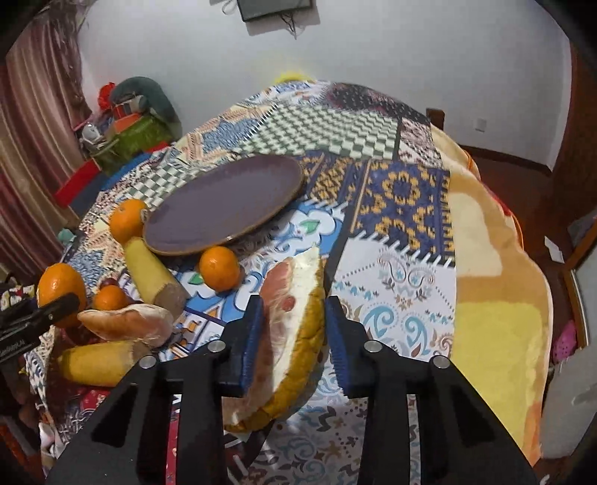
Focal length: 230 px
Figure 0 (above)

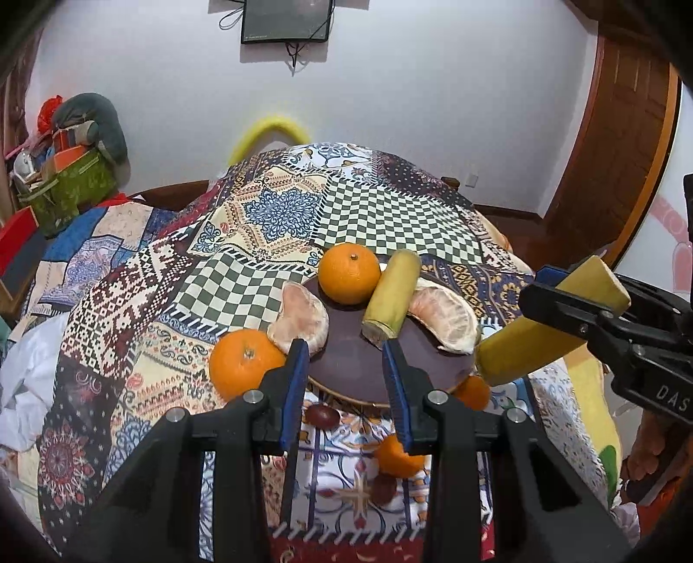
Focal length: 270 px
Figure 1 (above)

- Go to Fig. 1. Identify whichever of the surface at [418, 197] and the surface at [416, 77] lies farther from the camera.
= surface at [416, 77]
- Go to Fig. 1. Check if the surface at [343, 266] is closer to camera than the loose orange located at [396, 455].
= No
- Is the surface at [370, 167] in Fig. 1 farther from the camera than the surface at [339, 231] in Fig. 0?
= Yes
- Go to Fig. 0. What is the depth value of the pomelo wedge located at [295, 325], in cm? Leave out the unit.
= 10.6
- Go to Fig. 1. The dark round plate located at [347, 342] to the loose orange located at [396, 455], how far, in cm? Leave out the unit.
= 12.0
